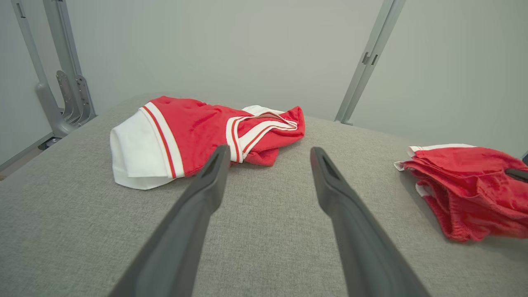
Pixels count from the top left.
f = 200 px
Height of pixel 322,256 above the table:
0.0 centimeters
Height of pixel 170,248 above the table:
13.1 centimeters
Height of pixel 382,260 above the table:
14.1 centimeters
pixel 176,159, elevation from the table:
3.2 centimeters
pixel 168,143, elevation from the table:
4.0 centimeters
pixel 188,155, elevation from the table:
3.3 centimeters
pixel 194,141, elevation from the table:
3.9 centimeters
